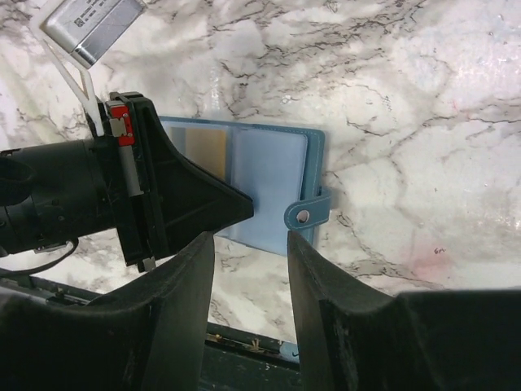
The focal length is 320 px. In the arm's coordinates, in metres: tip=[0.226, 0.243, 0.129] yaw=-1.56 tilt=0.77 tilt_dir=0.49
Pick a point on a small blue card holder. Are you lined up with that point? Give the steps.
Small blue card holder: at (272, 163)
Spot straight below the gripper: (296, 208)
Error right in the picture ≈ -0.029 m
Error up in the picture ≈ 0.025 m
Picture right, in the arm's axes = (cos(yaw), sin(yaw)) = (cos(-1.56), sin(-1.56)) = (0.011, -1.000)
Picture up, in the arm's axes = (-sin(yaw), cos(yaw)) = (1.000, 0.011)
Move = error right · picture right + error up · picture up = -0.029 · (0.011, -1.000) + 0.025 · (1.000, 0.011) = (0.025, 0.029) m
New position = tip + move = (0.226, 0.243) + (0.025, 0.029) = (0.251, 0.272) m
Distance to move = √(0.025² + 0.029²) = 0.038 m
Lined up (within 0.02 m)? 0.038 ≥ 0.02, so no
